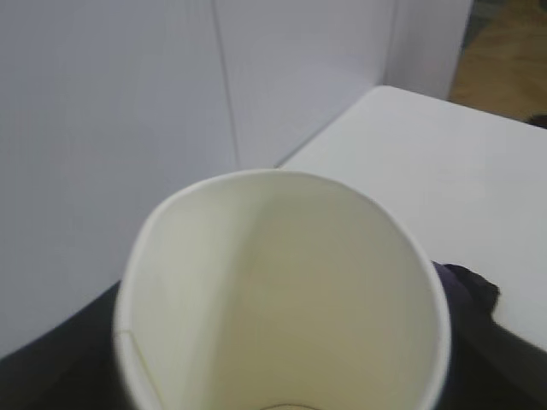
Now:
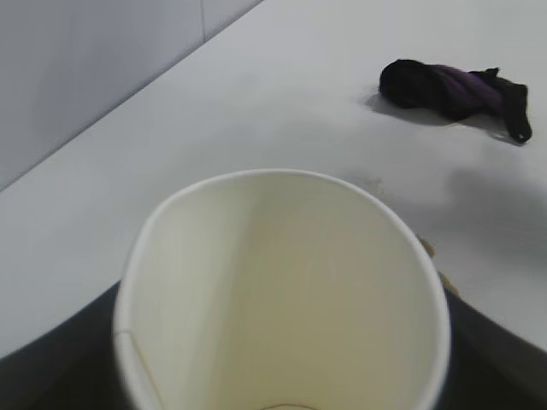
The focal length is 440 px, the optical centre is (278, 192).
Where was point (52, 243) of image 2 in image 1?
hidden
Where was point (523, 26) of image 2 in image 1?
[499, 197]
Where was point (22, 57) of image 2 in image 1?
[77, 249]
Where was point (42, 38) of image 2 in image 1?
[92, 233]
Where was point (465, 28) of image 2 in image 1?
[445, 196]
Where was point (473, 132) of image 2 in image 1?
hidden
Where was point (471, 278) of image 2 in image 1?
out of view
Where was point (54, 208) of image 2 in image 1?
hidden
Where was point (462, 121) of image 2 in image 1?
hidden
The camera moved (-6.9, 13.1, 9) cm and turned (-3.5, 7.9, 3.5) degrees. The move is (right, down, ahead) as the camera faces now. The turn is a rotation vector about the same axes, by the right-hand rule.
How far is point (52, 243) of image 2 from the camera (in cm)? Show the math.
Match in image 1: hidden, so can't triangulate
Depth by eye ≈ 30.3 cm
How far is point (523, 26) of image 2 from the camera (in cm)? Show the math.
Match in image 1: (499, 197)
Lens distortion: small
With the camera's turn undone = (499, 197) rotated by (3.5, -7.9, -3.5) degrees = (427, 160)
Disparity in y = 160 - 26 = 134 px
Pixels from centre = 160 - 192 = -32 px
Depth = (focal length * move down - pixels from centre * move ahead) / disparity = (440 * 13.1 - (-32) * 9) / 134 = (5764 - (-288)) / 134 = 6052 / 134 = 45.2 cm
